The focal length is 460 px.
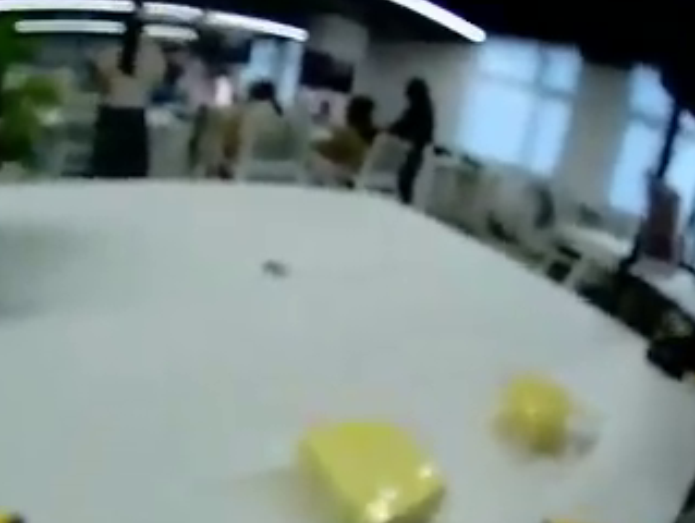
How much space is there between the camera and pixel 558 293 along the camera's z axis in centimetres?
94.7

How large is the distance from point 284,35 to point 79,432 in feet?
20.46

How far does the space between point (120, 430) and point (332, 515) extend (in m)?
0.17

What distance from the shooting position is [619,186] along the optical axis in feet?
12.96

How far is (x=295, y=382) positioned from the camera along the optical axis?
16.20 inches

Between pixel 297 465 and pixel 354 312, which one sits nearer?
pixel 297 465

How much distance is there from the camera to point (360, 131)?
3.41 m

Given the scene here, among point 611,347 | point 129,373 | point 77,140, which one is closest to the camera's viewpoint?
point 129,373

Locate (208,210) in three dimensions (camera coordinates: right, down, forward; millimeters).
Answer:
(-276, -106, 883)

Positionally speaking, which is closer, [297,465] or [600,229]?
[297,465]

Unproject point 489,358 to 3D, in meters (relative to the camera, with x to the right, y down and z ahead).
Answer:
(0.185, 0.120, 0.560)

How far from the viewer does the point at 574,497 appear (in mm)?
337

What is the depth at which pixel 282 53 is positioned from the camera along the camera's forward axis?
562.3cm

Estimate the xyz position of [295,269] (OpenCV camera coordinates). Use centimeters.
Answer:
(-7.8, 1.2, 68.1)

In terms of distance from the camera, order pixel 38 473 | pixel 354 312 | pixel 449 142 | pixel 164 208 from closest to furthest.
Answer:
1. pixel 38 473
2. pixel 354 312
3. pixel 164 208
4. pixel 449 142

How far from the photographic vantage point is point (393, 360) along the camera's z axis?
0.50 meters

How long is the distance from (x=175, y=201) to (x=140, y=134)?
2.02m

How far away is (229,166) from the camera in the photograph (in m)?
2.86

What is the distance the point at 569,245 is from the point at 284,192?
1793mm

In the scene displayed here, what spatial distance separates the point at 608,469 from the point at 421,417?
22.0cm

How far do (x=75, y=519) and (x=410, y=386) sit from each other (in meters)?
0.34

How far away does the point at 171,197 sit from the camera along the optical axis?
0.93m
